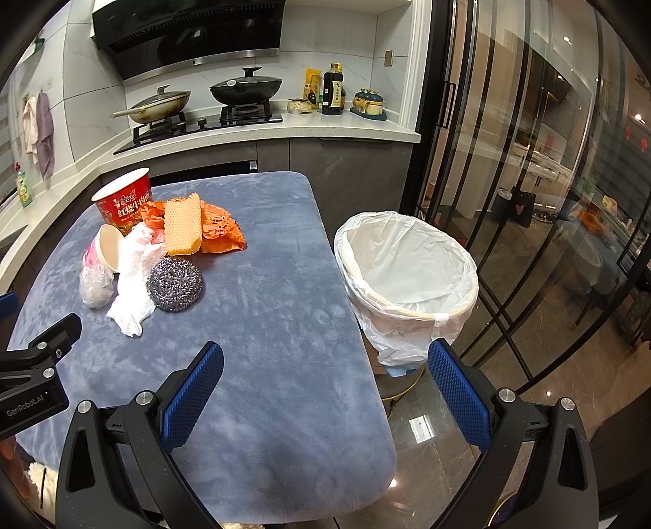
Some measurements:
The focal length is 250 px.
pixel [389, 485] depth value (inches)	7
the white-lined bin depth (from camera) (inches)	22
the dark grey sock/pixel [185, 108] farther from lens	Not visible
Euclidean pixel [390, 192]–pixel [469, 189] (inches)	15
